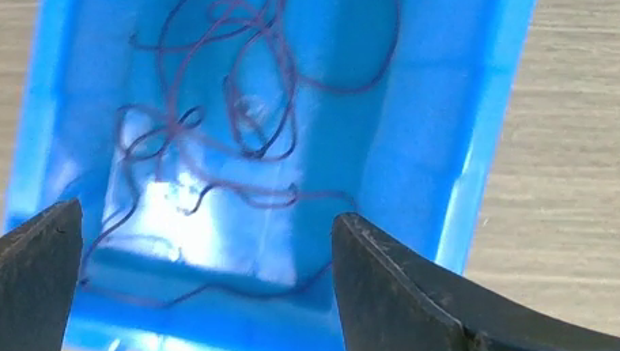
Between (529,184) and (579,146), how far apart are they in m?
0.031

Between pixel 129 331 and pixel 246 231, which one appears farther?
pixel 246 231

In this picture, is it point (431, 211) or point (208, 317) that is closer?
point (431, 211)

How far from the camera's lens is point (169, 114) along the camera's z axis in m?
0.284

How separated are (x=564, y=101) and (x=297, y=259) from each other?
6.11 inches

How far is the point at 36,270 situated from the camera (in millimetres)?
106

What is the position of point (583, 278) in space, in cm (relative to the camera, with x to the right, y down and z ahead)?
(13.9, 5.3, 33.1)

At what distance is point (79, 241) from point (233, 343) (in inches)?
5.24

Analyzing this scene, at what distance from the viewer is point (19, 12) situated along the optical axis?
0.271 meters

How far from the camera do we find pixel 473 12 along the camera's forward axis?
206 mm

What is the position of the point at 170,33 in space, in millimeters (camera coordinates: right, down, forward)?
(-68, -69, 278)

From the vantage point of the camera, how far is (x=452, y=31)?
0.223 m

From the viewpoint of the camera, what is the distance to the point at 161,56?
0.915 feet

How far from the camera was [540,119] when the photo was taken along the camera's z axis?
12.36 inches

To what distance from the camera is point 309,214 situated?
11.92 inches

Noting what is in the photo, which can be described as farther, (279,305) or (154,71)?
(279,305)

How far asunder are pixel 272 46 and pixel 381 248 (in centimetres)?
18.9

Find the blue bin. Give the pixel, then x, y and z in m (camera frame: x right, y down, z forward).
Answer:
(83, 42), at (-0.077, -0.045, 0.191)
